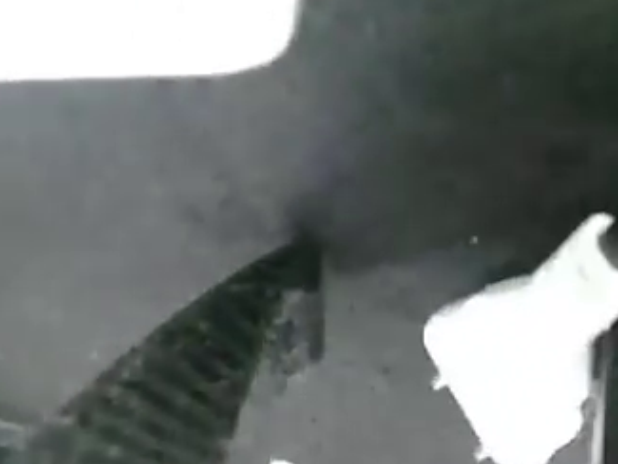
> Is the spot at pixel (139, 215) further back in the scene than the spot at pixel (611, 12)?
Yes
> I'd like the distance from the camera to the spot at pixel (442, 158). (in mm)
From the viewpoint of this photo, the spot at pixel (442, 158) is 91 mm away.
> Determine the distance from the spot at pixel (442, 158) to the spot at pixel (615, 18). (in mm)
distance from the spot at pixel (442, 158) to the spot at pixel (615, 18) is roughly 28 mm
